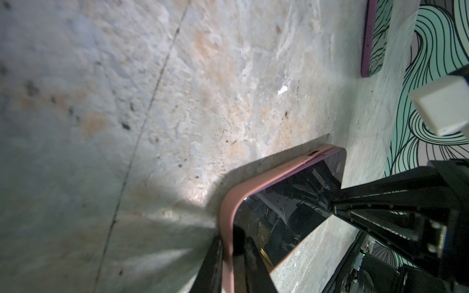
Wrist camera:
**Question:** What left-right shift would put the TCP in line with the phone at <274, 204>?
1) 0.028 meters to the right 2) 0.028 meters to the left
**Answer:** 1) 0.028 meters to the right

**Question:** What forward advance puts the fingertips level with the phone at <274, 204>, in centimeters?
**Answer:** 1.6 centimeters

